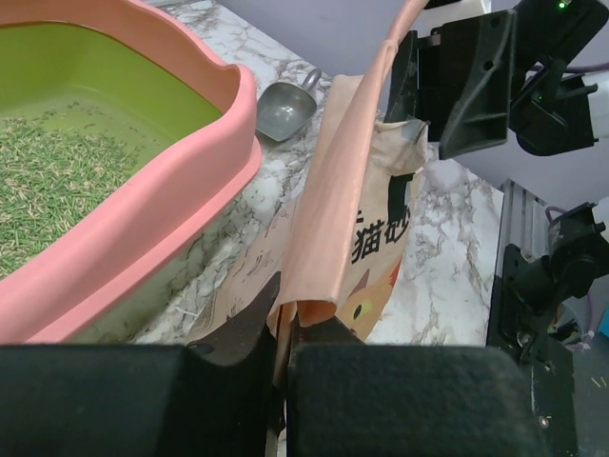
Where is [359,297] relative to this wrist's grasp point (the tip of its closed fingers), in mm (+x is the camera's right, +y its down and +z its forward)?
(40, 23, 91)

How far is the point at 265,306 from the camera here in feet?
0.339

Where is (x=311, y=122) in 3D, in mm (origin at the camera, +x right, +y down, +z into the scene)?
(6, -182, 610)

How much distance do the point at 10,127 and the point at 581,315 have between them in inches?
31.08

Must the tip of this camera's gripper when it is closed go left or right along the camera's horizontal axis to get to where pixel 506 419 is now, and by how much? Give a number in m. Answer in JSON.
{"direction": "right", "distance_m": 0.023}

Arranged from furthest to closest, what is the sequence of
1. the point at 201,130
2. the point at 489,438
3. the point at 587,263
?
the point at 587,263
the point at 201,130
the point at 489,438

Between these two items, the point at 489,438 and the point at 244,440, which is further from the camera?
the point at 244,440

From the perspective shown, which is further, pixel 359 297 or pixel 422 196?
pixel 422 196

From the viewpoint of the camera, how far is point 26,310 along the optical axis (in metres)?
0.195

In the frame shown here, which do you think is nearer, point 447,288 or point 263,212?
point 263,212

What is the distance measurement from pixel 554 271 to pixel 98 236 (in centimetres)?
49.9

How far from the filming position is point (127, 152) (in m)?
0.415

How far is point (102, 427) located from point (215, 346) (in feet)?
0.152

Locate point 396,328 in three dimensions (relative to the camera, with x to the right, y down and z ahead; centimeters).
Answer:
(9.9, 10.7, 41.7)

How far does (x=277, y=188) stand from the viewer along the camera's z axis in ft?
1.576

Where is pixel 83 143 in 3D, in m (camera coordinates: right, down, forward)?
(-0.242, -0.097, 0.397)

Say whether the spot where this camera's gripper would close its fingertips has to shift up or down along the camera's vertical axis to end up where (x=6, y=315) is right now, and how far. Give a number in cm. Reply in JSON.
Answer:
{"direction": "down", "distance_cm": 2.3}

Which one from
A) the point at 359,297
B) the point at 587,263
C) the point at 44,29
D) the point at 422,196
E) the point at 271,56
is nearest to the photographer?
the point at 359,297

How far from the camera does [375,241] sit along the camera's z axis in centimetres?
21.9

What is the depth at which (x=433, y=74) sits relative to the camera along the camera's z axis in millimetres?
319

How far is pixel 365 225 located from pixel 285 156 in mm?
350

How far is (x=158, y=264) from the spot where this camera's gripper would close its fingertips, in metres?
0.151

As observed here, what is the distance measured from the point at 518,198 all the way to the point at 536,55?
513 millimetres

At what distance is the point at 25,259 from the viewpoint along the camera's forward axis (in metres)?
0.303

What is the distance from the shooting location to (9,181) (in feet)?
1.061

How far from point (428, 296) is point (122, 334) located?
1.136ft

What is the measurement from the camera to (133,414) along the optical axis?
0.030 m
